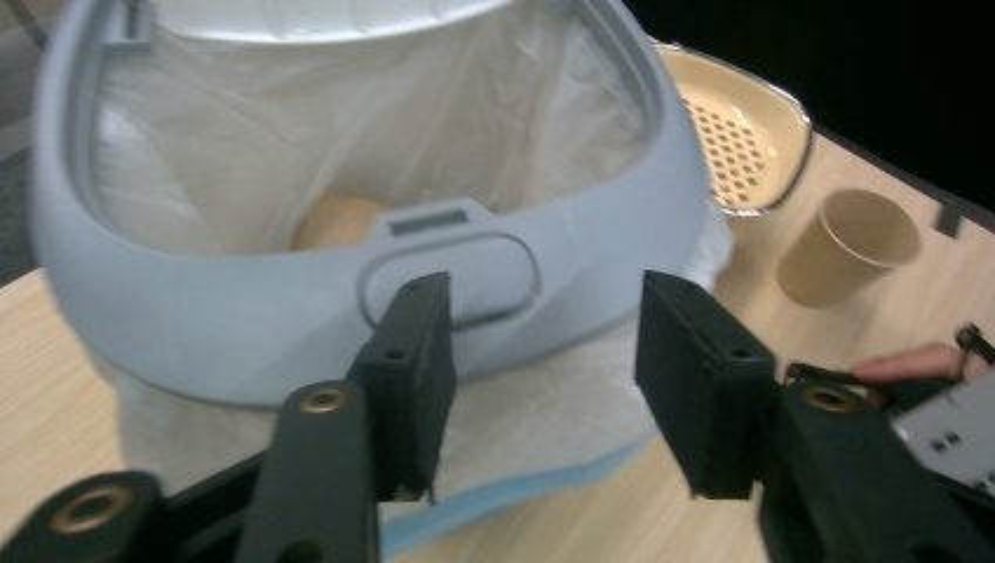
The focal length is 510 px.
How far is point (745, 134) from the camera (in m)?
0.374
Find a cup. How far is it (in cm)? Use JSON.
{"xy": [831, 245], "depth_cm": 36.5}
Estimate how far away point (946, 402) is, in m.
0.246
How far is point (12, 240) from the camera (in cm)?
110.5
